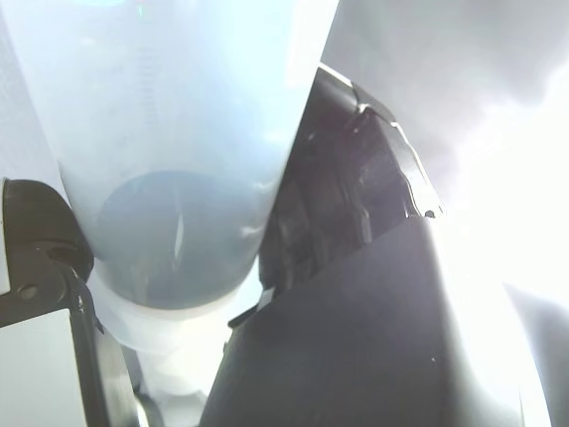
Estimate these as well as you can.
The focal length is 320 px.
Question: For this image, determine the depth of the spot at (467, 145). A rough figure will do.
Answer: about 32 cm

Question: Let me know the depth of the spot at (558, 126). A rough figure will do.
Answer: about 28 cm

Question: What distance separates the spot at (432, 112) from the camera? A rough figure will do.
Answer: about 31 cm

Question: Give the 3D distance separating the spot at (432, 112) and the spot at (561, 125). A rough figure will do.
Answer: about 11 cm

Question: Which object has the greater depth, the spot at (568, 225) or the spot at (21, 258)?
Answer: the spot at (568, 225)

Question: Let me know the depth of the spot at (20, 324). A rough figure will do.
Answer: about 7 cm

